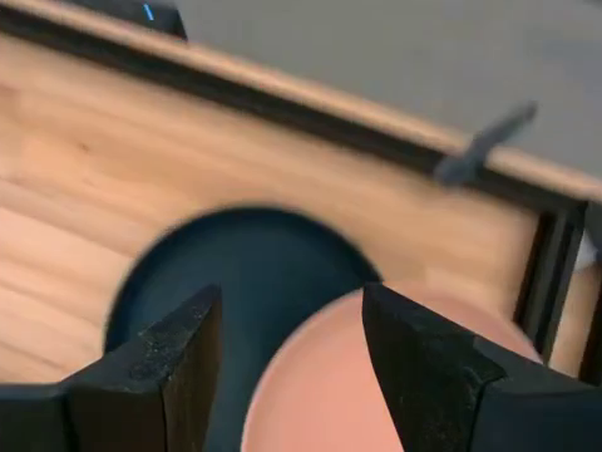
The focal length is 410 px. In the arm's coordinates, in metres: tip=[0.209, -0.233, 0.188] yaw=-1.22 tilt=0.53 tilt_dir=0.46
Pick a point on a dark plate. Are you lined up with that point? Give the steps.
Dark plate: at (282, 264)
Where the gripper would land: (290, 297)
Error right in the picture ≈ -0.005 m
Error up in the picture ≈ 0.024 m
Picture right, in the arm's axes = (cos(yaw), sin(yaw)) = (cos(-1.22), sin(-1.22)) = (0.344, -0.939)
Picture up, in the arm's axes = (-sin(yaw), cos(yaw)) = (0.939, 0.344)
Move = error right * picture right + error up * picture up = -0.005 * (0.344, -0.939) + 0.024 * (0.939, 0.344) = (0.021, 0.013) m
New position = tip + move = (0.209, -0.233) + (0.021, 0.013) = (0.230, -0.220) m
Length of the move = sqrt(0.021^2 + 0.013^2) = 0.025 m
Lined up (within 0.02 m)? 0.025 >= 0.02, so no
